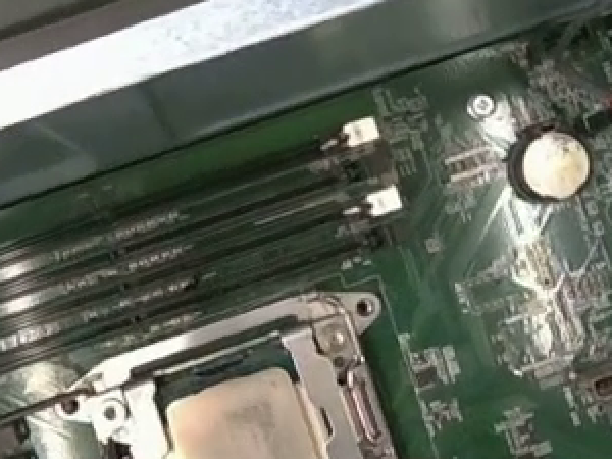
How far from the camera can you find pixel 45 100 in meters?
0.093

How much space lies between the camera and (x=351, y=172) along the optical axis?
0.765 feet

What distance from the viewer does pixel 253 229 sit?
0.241 meters

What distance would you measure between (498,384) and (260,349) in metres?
0.074

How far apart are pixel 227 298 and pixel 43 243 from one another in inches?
2.26

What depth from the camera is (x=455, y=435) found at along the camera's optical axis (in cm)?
25.0

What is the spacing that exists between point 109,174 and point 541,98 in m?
0.132

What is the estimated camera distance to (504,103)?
9.92 inches

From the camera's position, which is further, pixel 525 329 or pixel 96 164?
pixel 525 329

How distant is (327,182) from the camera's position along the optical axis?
0.794ft

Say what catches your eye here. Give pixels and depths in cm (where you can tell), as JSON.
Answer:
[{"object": "thin wire lever", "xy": [13, 413]}, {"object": "cpu", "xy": [235, 453], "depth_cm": 23.5}]

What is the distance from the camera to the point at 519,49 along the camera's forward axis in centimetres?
24.8

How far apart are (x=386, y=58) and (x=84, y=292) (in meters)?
0.110

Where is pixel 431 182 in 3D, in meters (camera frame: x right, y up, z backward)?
(0.037, 0.014, -0.250)

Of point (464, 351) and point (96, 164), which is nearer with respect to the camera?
point (96, 164)

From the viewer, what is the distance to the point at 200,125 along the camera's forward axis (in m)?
0.221

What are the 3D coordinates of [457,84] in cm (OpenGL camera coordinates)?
(4.5, 4.3, -25.0)
